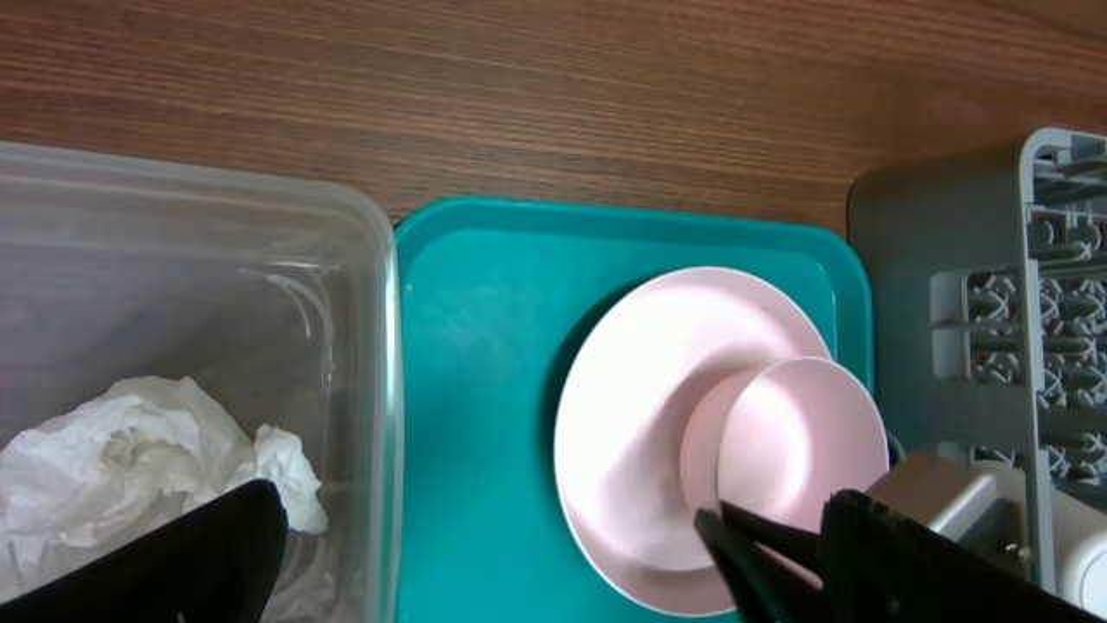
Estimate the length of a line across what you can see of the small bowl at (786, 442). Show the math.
True size ≈ 11.5 cm
Opposite edges: (690, 422), (888, 457)
Size in the image = √((888 - 690)² + (457 - 422)²) = 201 px
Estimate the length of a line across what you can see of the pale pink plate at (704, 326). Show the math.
True size ≈ 18.1 cm
Opposite edges: (614, 586), (735, 270)
Size in the image = √((735 - 614)² + (586 - 270)²) = 338 px
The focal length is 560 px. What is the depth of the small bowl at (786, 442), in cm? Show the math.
Distance = focal length · true size / size in the image = 560 · 11.5 / 201 = 32.0 cm
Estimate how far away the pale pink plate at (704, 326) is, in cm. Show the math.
Distance = focal length · true size / size in the image = 560 · 18.1 / 338 = 30.0 cm
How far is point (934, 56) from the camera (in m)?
0.412
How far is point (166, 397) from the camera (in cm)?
19.2
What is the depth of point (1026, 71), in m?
0.445
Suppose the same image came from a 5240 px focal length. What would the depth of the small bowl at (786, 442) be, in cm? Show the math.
Distance = focal length · true size / size in the image = 5240 · 11.5 / 201 = 299.8 cm
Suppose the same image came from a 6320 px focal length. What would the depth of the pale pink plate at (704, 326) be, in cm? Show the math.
Distance = focal length · true size / size in the image = 6320 · 18.1 / 338 = 338.4 cm
